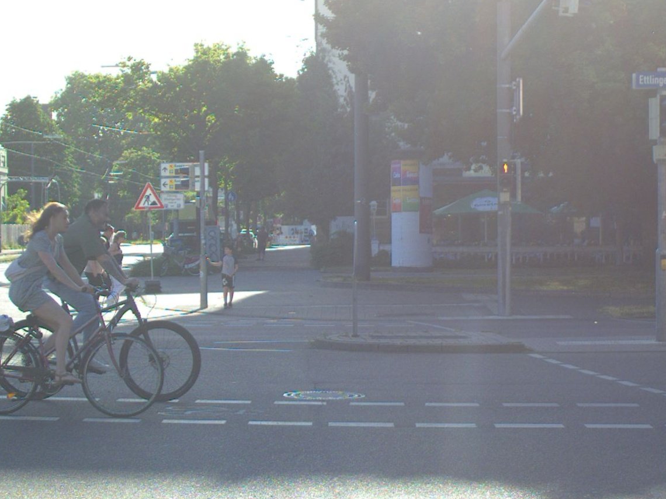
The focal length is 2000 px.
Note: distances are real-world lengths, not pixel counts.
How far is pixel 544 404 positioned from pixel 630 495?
5998mm

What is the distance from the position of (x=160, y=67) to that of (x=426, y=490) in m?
67.5

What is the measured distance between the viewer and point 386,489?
490 inches

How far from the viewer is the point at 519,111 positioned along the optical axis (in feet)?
133

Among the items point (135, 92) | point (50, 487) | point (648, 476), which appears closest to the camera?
point (50, 487)

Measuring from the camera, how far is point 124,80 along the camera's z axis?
78.8 m

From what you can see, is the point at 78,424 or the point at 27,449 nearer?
the point at 27,449

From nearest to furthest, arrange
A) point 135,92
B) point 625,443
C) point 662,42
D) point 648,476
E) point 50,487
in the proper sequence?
point 50,487 < point 648,476 < point 625,443 < point 662,42 < point 135,92

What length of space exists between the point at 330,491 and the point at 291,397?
6.50 meters

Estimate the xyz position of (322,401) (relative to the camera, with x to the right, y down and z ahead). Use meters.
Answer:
(-0.10, 1.40, 18.57)

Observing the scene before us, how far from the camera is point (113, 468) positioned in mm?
13371

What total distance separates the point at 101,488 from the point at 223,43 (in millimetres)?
68470

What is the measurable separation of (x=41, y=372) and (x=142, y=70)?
2479 inches

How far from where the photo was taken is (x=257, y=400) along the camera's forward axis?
18.6 m

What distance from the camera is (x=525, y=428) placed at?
1633 cm

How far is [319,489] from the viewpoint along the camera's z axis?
41.0 feet

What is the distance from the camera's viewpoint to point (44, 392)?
1682 cm

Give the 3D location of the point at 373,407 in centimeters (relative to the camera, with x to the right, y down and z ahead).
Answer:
(36, 141, 1796)

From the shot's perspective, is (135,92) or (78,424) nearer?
(78,424)

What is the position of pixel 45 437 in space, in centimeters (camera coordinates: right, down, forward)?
(-218, 141, 1514)

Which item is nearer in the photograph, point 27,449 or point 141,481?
point 141,481

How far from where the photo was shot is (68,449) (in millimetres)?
14437

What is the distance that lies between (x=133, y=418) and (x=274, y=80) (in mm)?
61588
